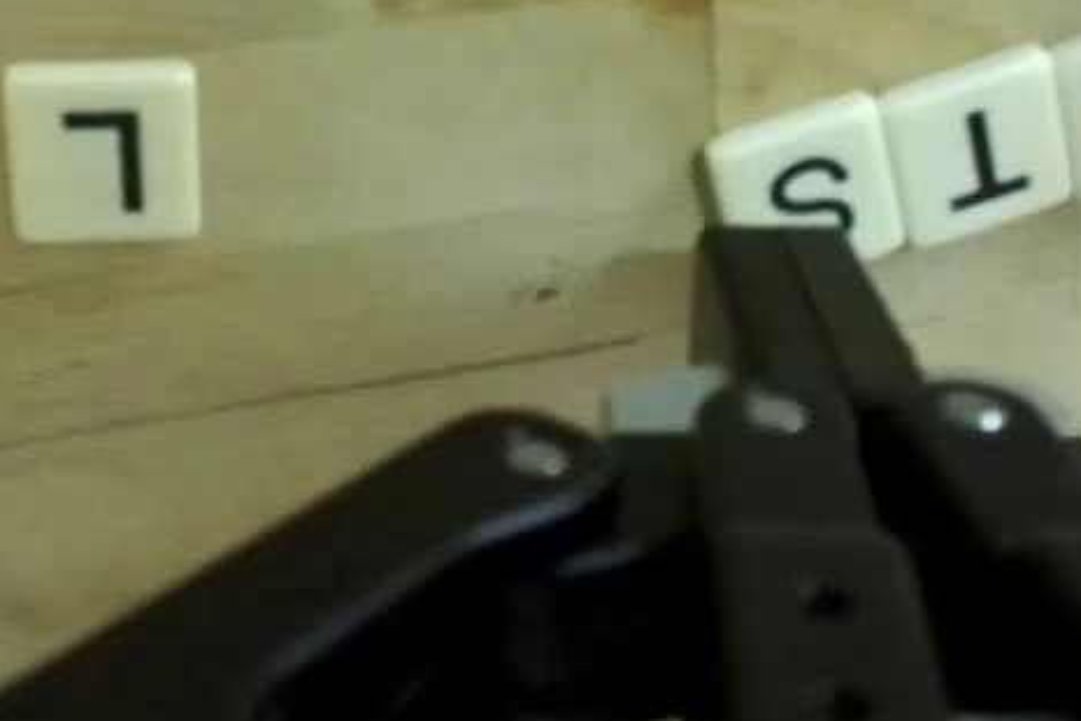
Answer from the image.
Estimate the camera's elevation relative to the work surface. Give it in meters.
roughly 0.161 m
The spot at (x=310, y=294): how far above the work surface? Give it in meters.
roughly 0.000 m
